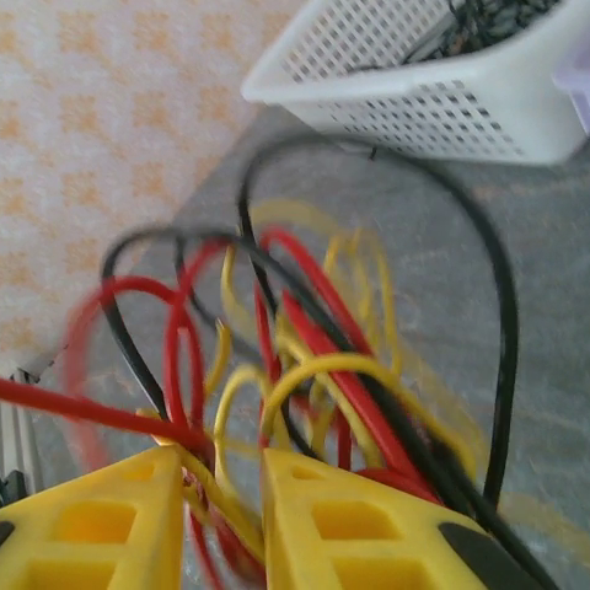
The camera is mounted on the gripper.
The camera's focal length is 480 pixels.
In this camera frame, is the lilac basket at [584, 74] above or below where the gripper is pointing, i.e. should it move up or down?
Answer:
up
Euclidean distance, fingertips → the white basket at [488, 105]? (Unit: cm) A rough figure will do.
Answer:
24 centimeters
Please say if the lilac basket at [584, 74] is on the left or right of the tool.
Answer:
right
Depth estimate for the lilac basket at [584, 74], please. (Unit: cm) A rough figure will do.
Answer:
19 centimeters
